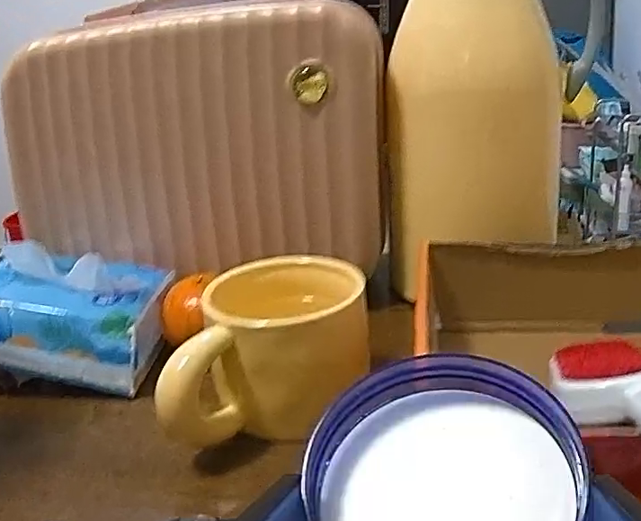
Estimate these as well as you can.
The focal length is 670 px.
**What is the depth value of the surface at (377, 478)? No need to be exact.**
15cm

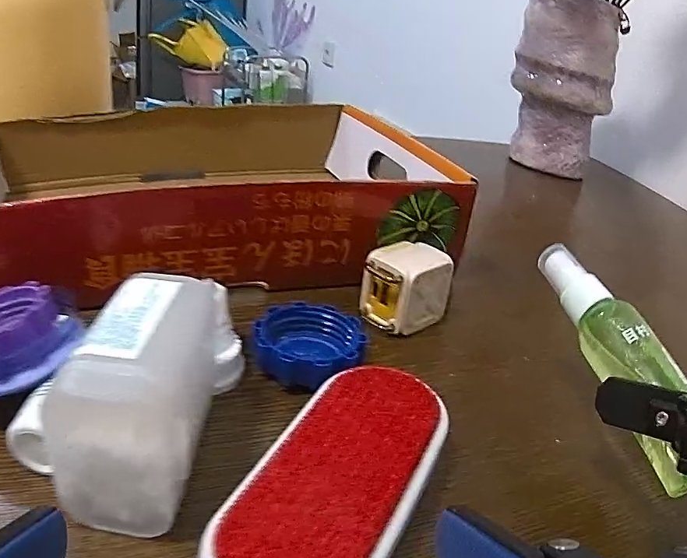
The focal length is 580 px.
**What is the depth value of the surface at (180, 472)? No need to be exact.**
18cm

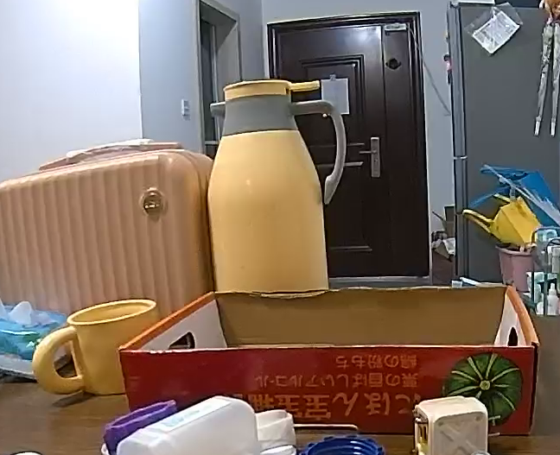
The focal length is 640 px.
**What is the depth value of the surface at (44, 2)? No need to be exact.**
311cm

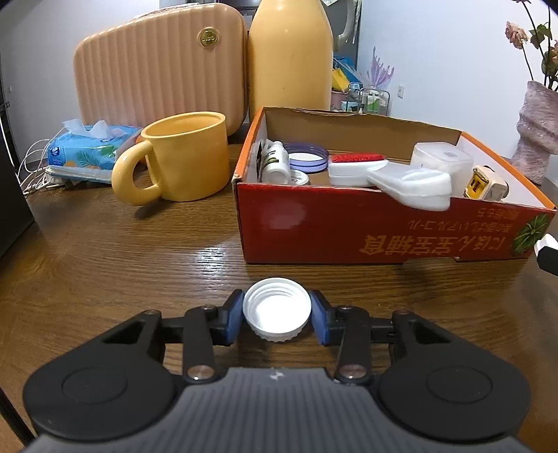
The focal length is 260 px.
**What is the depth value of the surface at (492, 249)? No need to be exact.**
19cm

